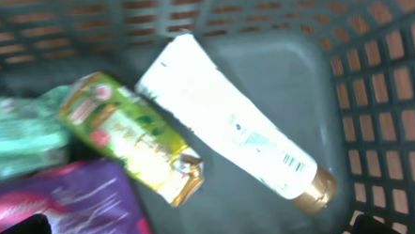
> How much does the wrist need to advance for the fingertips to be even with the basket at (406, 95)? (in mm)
164 mm
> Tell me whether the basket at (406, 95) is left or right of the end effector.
right
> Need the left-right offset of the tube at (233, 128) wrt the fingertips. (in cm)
right 3.6 cm
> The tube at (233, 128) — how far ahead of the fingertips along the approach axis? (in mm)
191 mm
